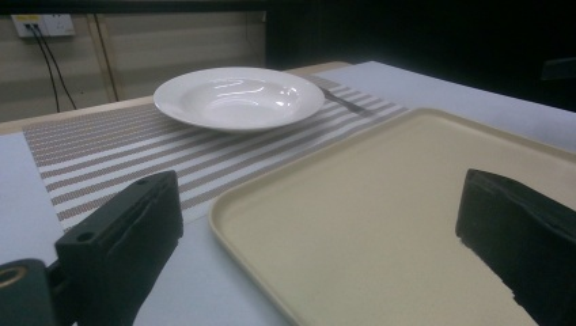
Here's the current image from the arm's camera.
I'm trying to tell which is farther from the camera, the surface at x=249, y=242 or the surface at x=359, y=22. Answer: The surface at x=359, y=22.
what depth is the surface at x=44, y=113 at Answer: 1177 mm.
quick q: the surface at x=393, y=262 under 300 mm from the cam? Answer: Yes.
